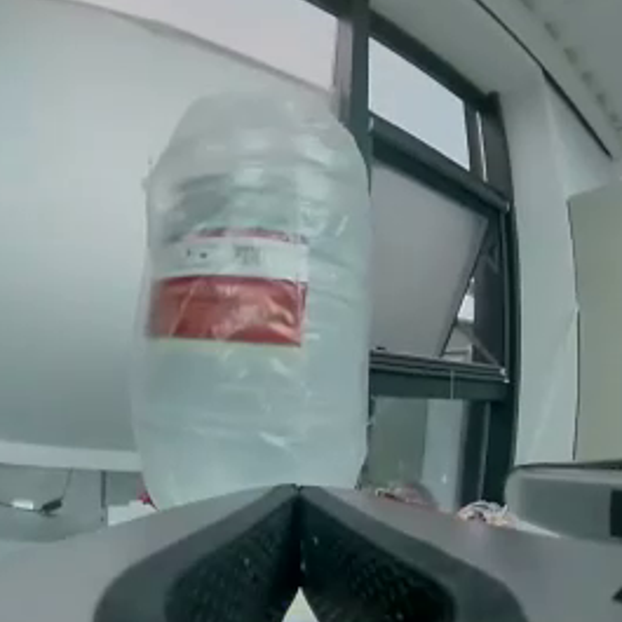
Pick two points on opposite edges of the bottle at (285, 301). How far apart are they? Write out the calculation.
Actual size ~ 21.5 cm
Edge pixels: (146, 301), (367, 301)
Size in pixels = 367 - 146 = 221 px
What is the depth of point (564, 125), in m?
1.43
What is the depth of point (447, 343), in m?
1.33
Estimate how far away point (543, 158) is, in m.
1.36
